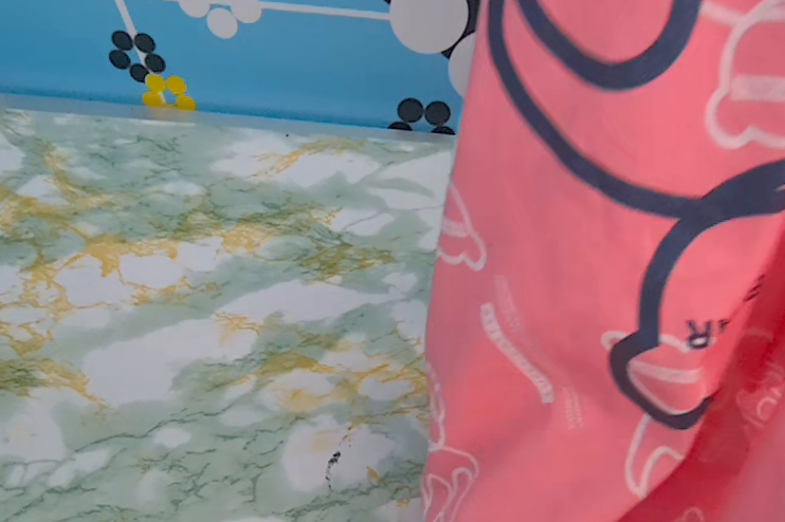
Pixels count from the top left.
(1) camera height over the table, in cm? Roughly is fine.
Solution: ~34 cm.
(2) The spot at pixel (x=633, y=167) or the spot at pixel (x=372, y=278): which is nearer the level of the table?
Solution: The spot at pixel (x=372, y=278).
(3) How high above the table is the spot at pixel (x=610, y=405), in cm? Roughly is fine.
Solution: ~19 cm.
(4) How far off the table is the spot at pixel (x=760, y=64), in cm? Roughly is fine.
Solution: ~27 cm.
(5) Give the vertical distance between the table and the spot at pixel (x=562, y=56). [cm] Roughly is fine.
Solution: ~26 cm.
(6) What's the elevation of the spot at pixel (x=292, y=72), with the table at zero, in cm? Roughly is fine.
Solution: ~2 cm.
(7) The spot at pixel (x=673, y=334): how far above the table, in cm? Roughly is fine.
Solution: ~22 cm.
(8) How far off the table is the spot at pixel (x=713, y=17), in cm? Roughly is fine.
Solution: ~28 cm.
